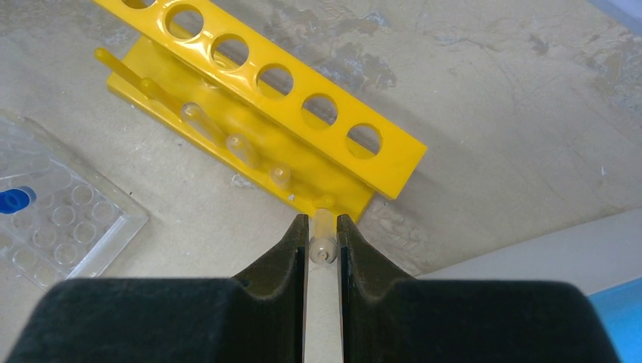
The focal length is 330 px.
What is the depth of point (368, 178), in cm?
19.2
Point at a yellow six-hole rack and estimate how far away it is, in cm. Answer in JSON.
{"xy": [250, 121], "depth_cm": 26.4}
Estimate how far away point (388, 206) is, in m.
0.286
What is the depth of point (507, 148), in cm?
30.1
